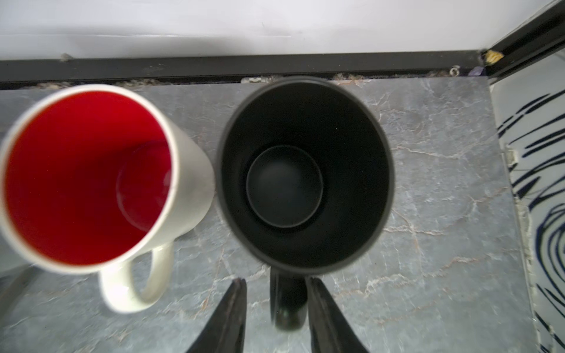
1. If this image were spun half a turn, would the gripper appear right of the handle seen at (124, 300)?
No.
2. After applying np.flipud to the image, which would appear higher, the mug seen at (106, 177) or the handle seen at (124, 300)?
The handle.
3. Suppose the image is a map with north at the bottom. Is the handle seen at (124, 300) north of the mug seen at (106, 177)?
Yes.
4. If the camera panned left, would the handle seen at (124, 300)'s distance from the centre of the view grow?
No.
